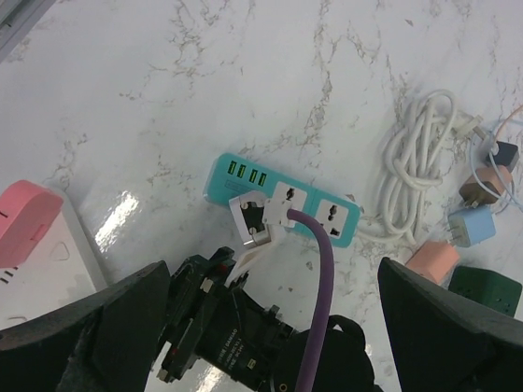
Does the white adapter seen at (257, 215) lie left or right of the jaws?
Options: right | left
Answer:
left
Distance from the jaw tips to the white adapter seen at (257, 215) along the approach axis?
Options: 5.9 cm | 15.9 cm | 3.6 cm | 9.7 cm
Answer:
9.7 cm
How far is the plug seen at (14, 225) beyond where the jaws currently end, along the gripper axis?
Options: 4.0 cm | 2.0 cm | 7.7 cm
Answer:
7.7 cm
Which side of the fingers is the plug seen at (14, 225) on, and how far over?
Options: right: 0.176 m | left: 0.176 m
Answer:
left: 0.176 m
